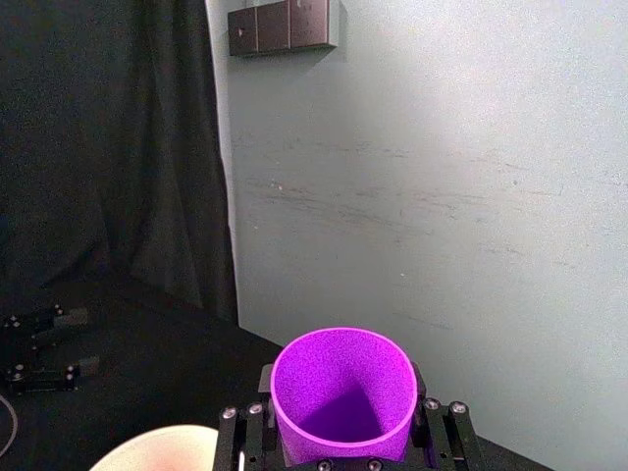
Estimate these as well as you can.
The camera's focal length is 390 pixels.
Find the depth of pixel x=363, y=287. It's roughly 84 centimetres from the lens.
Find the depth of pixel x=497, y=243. It's roughly 65 centimetres from the lens.
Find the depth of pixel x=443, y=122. It's roughly 66 centimetres from the lens.
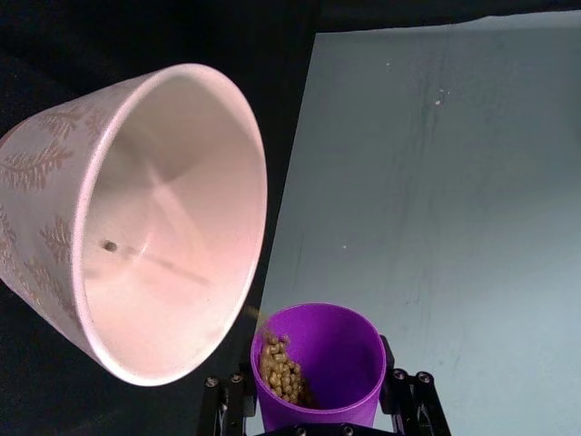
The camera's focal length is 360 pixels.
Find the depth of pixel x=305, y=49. It's roughly 46 centimetres from the lens.
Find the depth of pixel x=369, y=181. It's roughly 73 centimetres from the lens.
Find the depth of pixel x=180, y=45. It's roughly 25 centimetres from the lens.
